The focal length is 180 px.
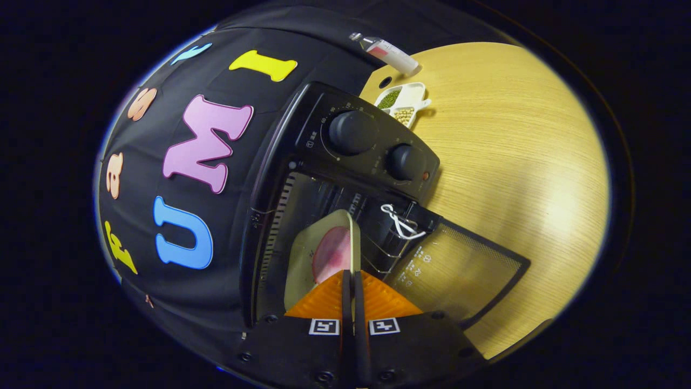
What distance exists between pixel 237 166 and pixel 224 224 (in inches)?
9.84

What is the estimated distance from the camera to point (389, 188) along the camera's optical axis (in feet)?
0.550

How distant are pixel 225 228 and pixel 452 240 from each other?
69.3 cm

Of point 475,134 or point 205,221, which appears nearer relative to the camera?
point 475,134

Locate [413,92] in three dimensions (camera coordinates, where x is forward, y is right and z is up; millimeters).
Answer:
(270, 125, 247)

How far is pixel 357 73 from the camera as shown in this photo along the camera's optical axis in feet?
2.069

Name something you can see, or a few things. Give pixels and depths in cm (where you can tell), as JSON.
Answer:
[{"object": "pale plate", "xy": [302, 254]}, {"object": "black toaster oven", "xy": [372, 146], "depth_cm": 14.1}, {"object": "wire rack", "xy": [386, 251]}, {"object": "pink ham slice", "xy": [331, 254]}, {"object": "wood-grain bench", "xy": [512, 161]}]

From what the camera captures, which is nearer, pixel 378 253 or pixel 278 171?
pixel 278 171

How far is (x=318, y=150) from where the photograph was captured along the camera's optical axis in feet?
0.398

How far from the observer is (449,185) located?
8.07 inches

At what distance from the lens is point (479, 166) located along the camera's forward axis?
17.2 cm

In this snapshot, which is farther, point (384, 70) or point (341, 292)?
point (384, 70)

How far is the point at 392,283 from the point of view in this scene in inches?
9.17

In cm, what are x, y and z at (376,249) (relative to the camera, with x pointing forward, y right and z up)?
(22.2, 3.3, -7.2)

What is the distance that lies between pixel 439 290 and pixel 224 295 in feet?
2.827

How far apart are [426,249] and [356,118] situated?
0.193m

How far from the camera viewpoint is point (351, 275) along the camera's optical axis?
129mm

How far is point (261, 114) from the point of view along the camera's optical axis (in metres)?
0.514
